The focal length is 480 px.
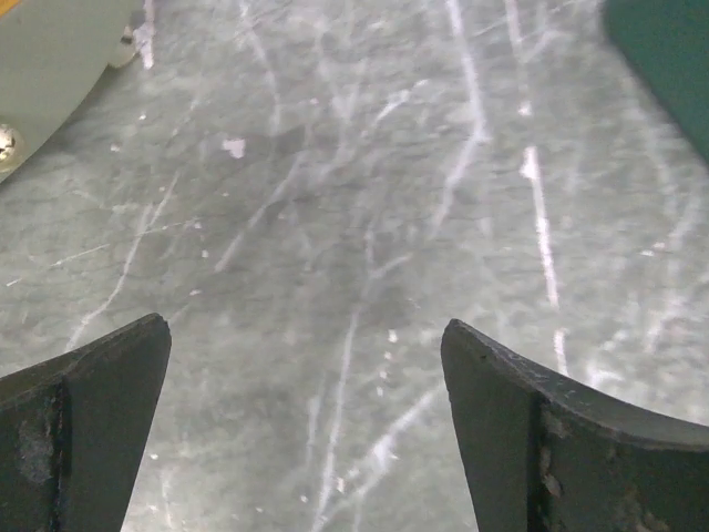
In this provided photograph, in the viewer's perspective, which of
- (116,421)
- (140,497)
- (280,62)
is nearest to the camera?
(116,421)

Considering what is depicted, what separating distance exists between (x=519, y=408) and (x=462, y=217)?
0.203 meters

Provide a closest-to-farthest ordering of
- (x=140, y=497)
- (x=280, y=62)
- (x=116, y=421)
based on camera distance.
1. (x=116, y=421)
2. (x=140, y=497)
3. (x=280, y=62)

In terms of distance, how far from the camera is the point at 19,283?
0.227 m

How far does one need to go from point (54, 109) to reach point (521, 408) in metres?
0.226

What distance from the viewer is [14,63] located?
0.558 ft

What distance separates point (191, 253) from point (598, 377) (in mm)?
244

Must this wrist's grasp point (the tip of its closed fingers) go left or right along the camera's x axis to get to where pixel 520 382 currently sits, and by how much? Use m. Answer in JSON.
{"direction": "right", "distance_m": 0.048}

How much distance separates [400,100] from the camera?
28.8 centimetres

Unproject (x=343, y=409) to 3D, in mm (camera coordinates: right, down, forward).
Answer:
(-6, 76, 253)

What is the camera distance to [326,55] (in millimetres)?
281

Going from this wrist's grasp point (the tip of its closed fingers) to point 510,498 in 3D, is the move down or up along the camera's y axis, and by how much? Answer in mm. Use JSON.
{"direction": "down", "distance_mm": 28}

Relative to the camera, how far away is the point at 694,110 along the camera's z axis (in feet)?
1.006

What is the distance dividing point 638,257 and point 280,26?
0.851 ft

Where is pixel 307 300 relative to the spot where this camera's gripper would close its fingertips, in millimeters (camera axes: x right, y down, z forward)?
(-9, 0, 109)

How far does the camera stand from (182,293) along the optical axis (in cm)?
24.4

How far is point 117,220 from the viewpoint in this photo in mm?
242

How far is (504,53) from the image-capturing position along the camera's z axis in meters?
0.308

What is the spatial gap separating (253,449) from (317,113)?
187 millimetres

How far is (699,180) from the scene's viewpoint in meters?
0.325

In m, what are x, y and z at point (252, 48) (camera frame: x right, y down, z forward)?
(-0.059, -0.126, 0.272)

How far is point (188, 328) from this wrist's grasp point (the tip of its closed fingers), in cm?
11.7

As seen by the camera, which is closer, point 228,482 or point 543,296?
point 228,482

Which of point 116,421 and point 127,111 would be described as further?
point 127,111

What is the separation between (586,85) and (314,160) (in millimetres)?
188

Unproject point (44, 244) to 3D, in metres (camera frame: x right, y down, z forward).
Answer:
(-0.158, -0.011, 0.232)

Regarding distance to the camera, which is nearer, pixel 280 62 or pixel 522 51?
pixel 280 62
